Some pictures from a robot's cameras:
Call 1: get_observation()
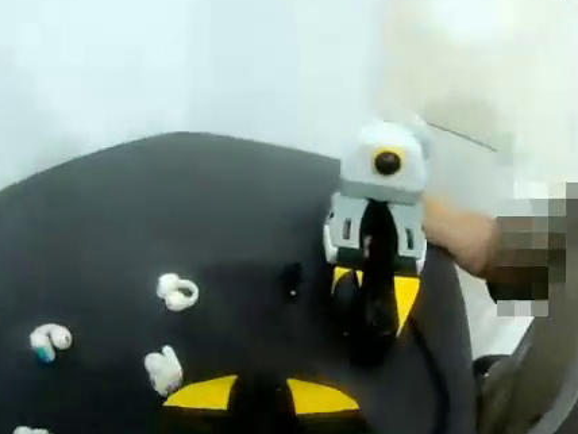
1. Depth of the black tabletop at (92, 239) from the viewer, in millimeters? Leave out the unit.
228
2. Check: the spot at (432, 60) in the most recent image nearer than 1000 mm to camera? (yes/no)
yes
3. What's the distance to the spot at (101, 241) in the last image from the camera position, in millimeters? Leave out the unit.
230
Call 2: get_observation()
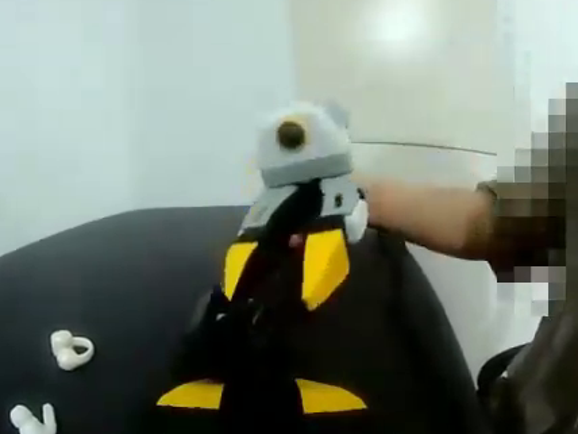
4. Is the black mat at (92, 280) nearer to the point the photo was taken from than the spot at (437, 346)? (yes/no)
no
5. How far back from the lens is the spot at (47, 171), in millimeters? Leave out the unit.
473
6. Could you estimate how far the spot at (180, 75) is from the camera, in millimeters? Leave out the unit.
654
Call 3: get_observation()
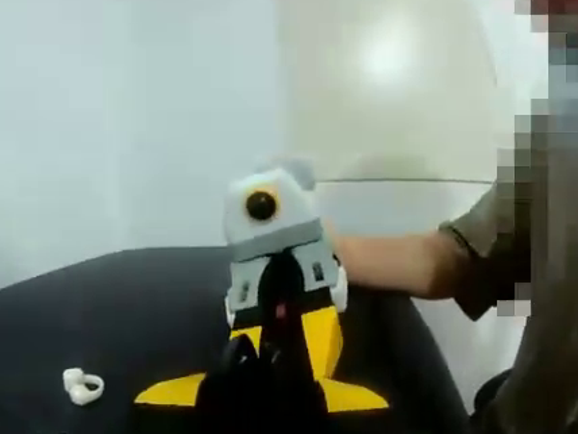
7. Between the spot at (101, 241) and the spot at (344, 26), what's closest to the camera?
spot at (101, 241)
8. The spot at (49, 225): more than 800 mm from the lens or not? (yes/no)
no
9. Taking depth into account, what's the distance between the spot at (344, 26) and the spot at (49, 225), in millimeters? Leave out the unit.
860
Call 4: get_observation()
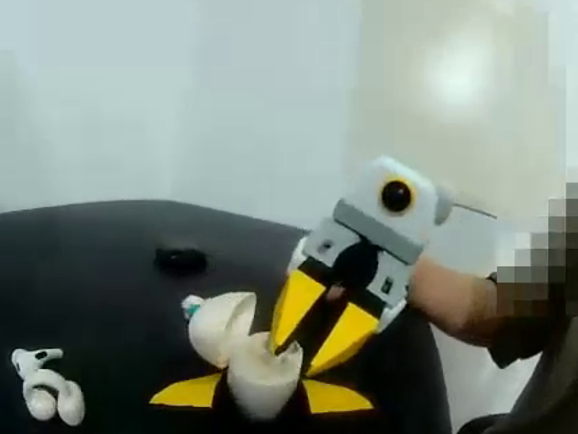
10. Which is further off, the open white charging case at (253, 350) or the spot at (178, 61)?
spot at (178, 61)
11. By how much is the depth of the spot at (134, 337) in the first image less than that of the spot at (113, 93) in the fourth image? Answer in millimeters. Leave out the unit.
408
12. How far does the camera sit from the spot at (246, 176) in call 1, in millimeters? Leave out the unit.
454
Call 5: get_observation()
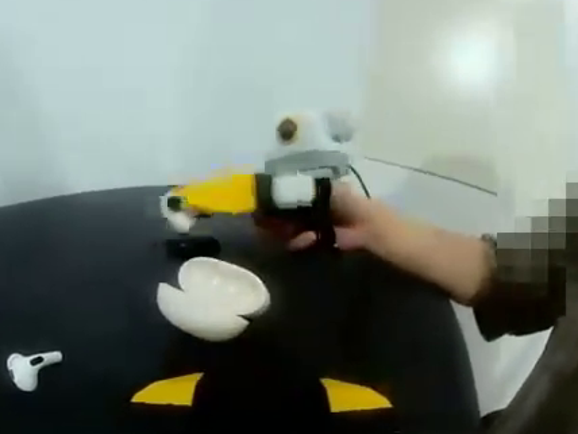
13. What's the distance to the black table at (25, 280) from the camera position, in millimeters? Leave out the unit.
148
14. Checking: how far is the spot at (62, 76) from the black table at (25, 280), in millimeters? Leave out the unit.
499
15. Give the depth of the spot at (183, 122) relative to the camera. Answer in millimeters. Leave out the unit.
759
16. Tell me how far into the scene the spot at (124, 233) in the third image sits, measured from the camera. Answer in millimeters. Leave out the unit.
655
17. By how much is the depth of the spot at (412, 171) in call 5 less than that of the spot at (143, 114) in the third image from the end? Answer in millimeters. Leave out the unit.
124
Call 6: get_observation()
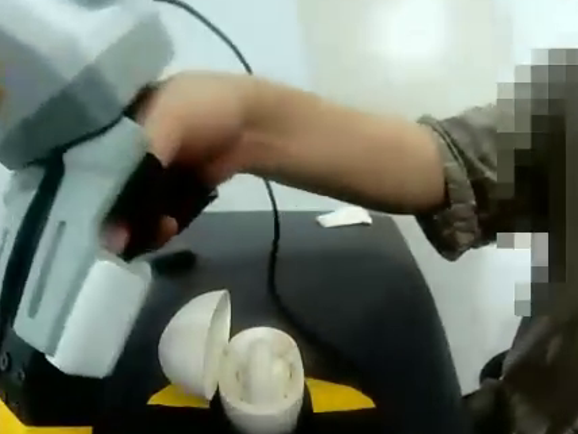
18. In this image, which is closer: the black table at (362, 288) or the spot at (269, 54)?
black table at (362, 288)
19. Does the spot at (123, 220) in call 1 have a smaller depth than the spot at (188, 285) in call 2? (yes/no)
no
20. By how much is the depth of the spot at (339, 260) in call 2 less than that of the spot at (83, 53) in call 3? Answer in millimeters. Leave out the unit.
318
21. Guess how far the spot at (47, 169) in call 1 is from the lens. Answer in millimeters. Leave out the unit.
396
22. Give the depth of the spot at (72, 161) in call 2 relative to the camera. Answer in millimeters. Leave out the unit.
545
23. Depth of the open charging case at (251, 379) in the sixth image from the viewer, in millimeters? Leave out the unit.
82
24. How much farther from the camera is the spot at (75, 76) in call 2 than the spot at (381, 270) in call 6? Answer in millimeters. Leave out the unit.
229
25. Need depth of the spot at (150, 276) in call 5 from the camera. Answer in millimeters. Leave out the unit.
209
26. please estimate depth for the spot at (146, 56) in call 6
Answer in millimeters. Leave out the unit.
72
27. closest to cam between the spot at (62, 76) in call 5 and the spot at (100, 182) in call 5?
spot at (62, 76) in call 5
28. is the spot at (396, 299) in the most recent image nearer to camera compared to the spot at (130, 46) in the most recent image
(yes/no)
no
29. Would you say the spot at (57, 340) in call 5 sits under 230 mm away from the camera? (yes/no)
yes
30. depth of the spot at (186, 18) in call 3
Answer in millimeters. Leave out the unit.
720
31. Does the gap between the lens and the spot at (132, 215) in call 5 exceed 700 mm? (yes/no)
no
